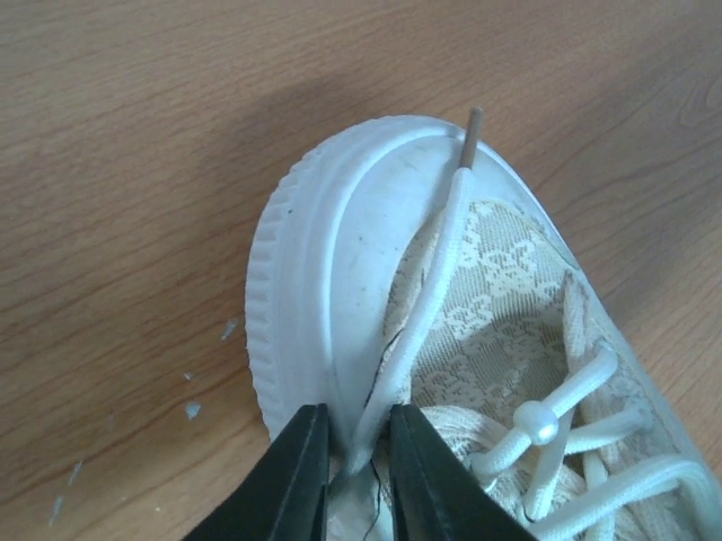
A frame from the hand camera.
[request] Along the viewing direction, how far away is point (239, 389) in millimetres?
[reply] Approx. 129 mm
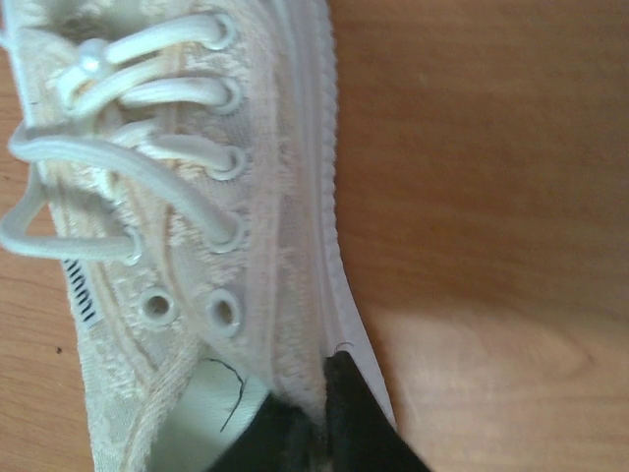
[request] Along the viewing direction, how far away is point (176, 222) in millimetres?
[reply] Approx. 95 mm
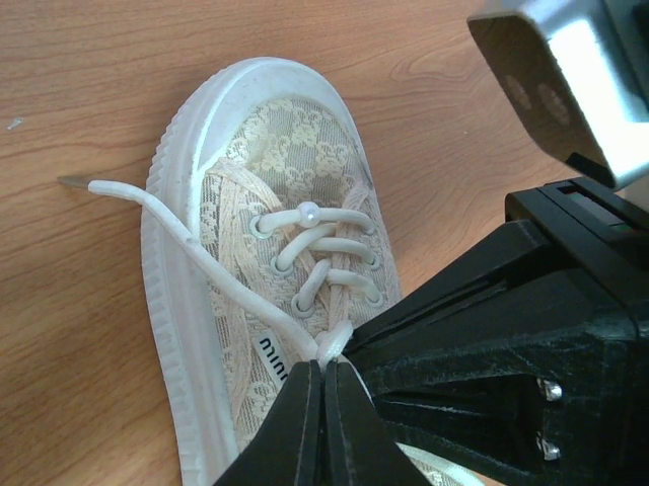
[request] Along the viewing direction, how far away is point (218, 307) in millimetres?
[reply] Approx. 125 mm
